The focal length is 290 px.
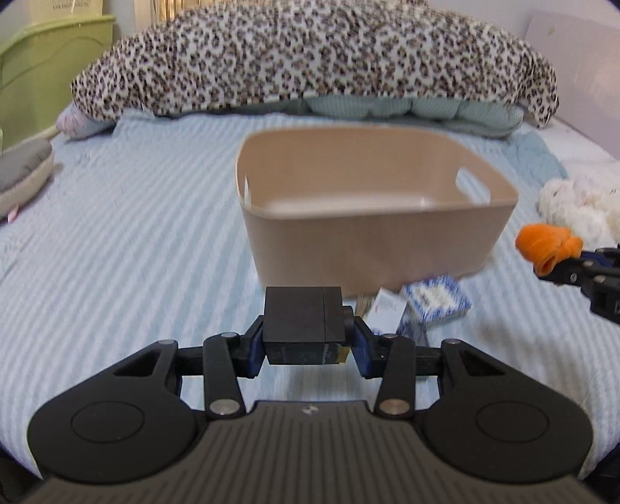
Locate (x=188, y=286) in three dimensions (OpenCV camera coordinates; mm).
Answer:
(-135, 38, 297)

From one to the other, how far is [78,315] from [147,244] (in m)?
0.133

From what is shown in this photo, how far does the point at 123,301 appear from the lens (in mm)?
273

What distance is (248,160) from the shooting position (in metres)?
0.323

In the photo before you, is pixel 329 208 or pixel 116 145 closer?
pixel 329 208

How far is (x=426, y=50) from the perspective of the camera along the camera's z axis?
1.839 feet

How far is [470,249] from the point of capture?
0.272 m

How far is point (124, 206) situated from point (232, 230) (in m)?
0.208

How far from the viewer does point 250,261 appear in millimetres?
329

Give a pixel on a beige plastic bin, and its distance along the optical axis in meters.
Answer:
(371, 247), 0.238 meters

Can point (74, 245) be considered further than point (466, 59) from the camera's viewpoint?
No

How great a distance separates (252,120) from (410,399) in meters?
0.736

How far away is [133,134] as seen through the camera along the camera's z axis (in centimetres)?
64.5

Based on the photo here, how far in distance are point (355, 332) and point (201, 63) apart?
795 millimetres

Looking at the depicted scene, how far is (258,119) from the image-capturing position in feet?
2.225

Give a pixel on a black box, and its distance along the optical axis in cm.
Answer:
[301,317], 12.7 cm

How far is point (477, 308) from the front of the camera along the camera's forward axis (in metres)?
0.284

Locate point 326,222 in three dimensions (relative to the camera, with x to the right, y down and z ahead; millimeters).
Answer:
(12, -22, 211)

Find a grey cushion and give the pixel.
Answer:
(23, 175)

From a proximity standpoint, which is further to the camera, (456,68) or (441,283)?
(456,68)
